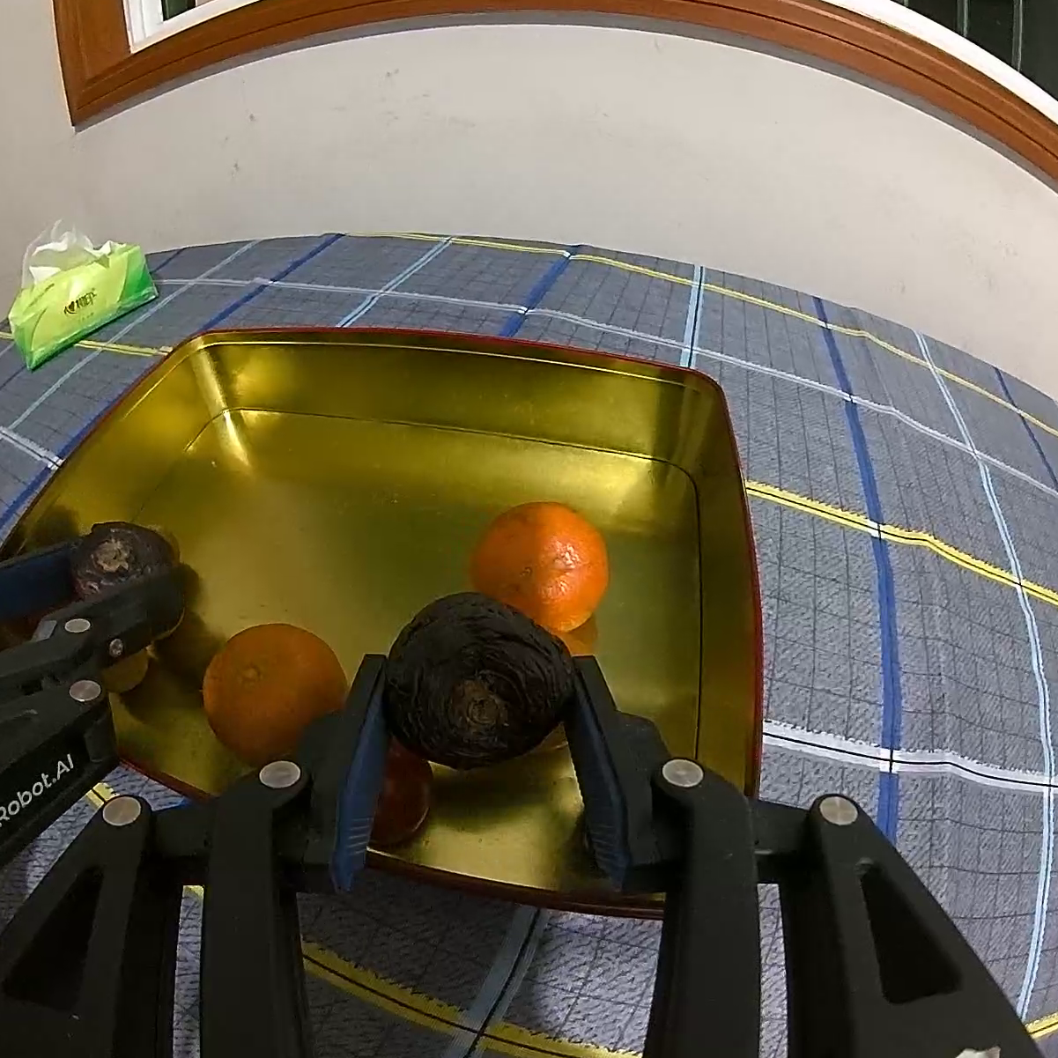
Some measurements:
(1) Would a ruler show the dark round fruit seen at (x=481, y=683) as wider than 17 mm? (Y/N)
Solution: Y
(2) please estimate depth for the dark round fruit seen at (x=481, y=683)
No need to be exact.
Solution: roughly 101 mm
